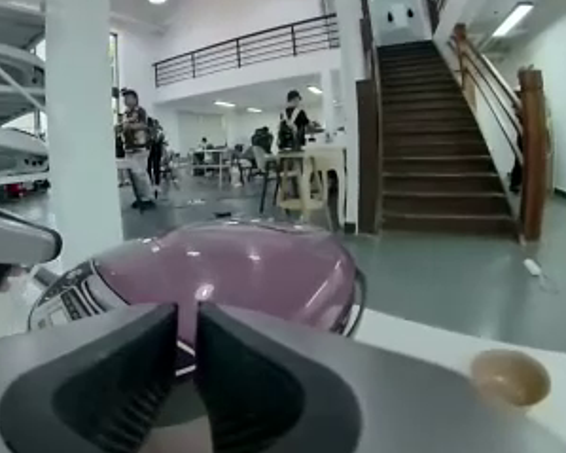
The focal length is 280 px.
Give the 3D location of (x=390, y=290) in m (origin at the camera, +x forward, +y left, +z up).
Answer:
(1.717, -0.622, -0.374)

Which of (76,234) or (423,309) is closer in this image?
(76,234)

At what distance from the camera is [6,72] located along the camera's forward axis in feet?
2.547

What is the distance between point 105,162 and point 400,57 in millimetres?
5521

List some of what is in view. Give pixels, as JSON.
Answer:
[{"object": "dome", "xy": [250, 264]}]

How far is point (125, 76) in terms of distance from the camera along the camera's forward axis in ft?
19.718

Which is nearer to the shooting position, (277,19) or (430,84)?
(430,84)

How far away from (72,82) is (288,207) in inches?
75.52

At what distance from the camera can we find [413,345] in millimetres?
510

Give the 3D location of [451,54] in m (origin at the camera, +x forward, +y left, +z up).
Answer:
(4.147, -2.960, 2.607)

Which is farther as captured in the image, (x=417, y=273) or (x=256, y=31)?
(x=256, y=31)

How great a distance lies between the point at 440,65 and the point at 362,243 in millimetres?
3892

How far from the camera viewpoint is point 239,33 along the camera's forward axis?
6097mm

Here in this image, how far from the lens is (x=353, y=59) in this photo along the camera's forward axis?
7.377ft

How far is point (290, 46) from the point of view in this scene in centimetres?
599.9

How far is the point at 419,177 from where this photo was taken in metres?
2.950

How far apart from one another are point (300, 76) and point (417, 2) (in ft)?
11.924

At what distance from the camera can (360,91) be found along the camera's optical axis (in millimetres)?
2302
